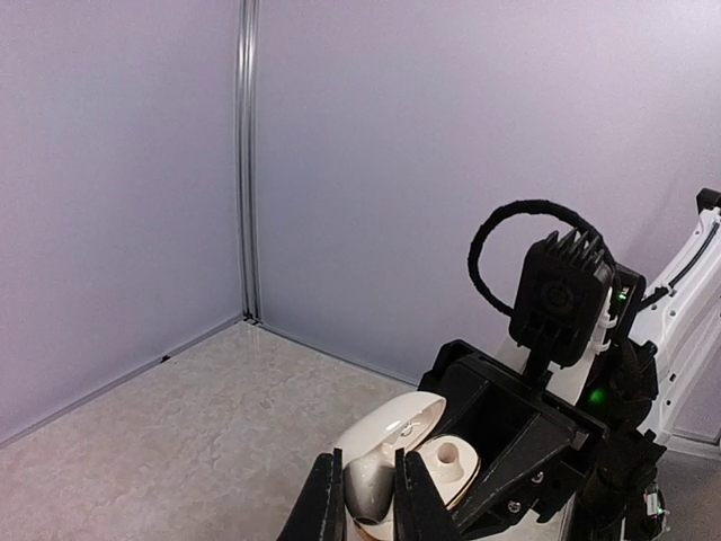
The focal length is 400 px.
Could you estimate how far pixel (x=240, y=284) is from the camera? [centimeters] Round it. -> 89cm
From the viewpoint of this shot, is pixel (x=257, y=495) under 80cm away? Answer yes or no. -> yes
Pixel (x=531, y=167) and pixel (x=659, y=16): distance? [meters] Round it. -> 0.32m
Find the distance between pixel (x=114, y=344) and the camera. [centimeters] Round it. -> 62cm
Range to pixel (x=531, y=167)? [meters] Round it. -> 0.54m
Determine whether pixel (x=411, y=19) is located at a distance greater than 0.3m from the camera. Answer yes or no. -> yes
